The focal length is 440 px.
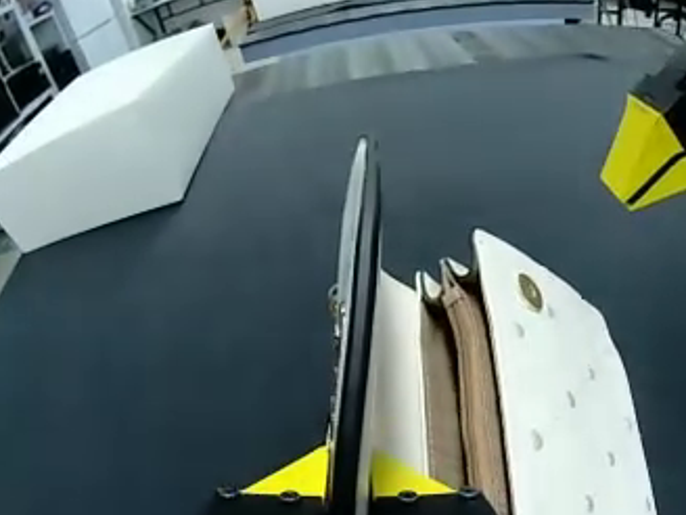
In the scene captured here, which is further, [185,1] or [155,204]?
[185,1]

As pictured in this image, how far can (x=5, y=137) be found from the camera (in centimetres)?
242.5

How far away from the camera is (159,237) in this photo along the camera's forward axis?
494mm

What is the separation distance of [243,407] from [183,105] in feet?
1.457

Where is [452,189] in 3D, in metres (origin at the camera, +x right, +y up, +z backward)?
(0.111, 0.070, -0.436)

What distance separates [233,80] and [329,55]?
0.202m

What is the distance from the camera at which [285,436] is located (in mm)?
283

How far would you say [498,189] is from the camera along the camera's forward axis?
42.3 centimetres

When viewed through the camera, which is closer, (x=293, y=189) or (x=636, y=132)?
(x=636, y=132)

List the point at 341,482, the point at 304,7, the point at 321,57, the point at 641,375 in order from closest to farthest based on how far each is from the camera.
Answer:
the point at 341,482 < the point at 641,375 < the point at 321,57 < the point at 304,7

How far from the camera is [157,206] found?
1.770 ft

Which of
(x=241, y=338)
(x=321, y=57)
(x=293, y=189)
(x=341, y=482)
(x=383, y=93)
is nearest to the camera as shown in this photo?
(x=341, y=482)

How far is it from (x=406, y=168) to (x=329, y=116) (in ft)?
0.652

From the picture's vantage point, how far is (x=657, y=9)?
8.144 feet

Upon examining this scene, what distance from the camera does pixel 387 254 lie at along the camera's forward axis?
38.9cm

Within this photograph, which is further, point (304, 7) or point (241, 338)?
point (304, 7)

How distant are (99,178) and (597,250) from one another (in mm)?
566

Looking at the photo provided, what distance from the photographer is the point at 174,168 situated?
0.528m

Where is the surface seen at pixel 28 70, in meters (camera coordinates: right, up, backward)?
(-2.594, 1.624, -2.755)

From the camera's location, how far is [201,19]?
4579 mm

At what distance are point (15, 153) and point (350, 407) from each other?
0.626 metres

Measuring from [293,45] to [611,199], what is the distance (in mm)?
958

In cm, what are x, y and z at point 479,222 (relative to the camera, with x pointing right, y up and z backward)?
(12.5, 3.3, -39.4)
